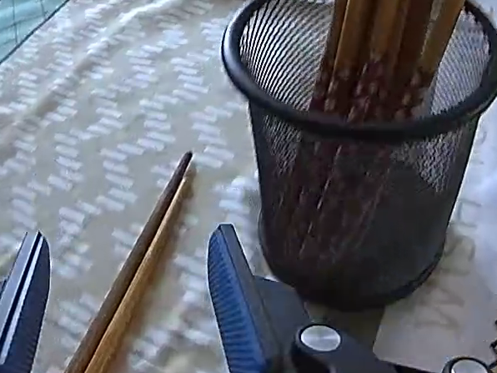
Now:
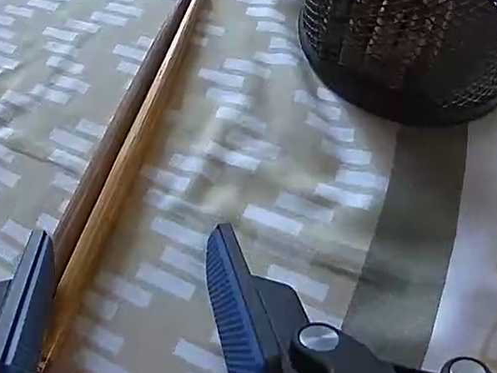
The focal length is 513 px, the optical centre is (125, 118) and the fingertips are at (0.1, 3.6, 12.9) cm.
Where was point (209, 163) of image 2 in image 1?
[174, 337]
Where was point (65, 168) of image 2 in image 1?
[70, 333]
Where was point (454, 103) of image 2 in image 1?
[372, 291]
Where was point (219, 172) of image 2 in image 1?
[181, 344]
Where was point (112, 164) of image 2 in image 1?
[106, 328]
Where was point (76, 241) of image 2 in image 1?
out of view
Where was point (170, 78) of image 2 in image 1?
[154, 257]
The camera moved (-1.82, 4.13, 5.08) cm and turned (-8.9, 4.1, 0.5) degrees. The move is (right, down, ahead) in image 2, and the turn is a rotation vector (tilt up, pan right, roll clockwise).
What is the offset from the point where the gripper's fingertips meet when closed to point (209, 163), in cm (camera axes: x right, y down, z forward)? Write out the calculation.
Same point in image 1: (174, 337)
Lens distortion: too large to triangulate
Depth by eye ≈ 14.4 cm
Right of the camera = (x - centre x) × depth / focal length = (209 - 125) × 14.4 / 513 = 2.4 cm
Down from the camera = (y - centre y) × depth / focal length = (163 - 118) × 14.4 / 513 = 1.3 cm
From the fingertips = (right, down, depth) - fingertips = (2.4, 1.3, 14.4) - (0.1, 3.6, 12.9) = (2.3, -2.3, 1.5) cm
Is that point where the fingertips would close? no
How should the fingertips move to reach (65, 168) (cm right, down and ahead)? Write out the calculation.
Same point in image 1: (70, 333)
Lens distortion: too large to triangulate
Depth by eye ≈ 15.5 cm
Right of the camera = (x - centre x) × depth / focal length = (65 - 125) × 15.5 / 513 = -1.8 cm
Down from the camera = (y - centre y) × depth / focal length = (168 - 118) × 15.5 / 513 = 1.5 cm
From the fingertips = (right, down, depth) - fingertips = (-1.8, 1.5, 15.5) - (0.1, 3.6, 12.9) = (-1.9, -2.1, 2.6) cm
Is that point where the fingertips would close? no
